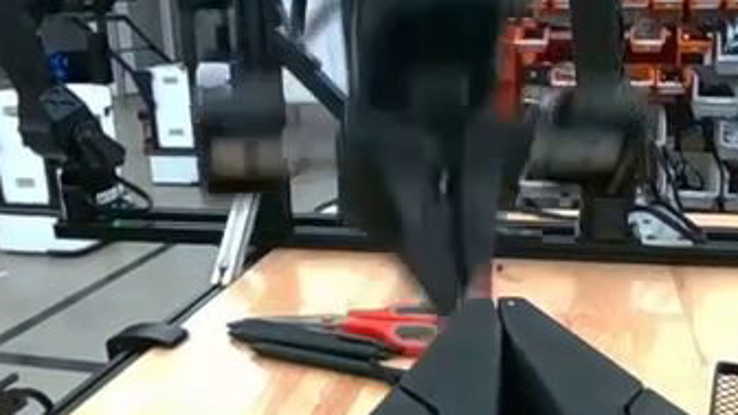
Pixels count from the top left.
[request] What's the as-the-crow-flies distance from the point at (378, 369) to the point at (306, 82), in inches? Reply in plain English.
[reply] I'd say 13.8 inches.
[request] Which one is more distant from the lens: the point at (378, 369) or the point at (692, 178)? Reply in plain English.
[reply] The point at (692, 178) is the farther one.
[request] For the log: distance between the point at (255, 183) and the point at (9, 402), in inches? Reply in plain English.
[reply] About 10.1 inches apart.
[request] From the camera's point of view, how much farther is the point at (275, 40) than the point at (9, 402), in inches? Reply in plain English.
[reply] Close to 11.1 inches.
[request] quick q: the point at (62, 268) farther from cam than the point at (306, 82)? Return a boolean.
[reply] True
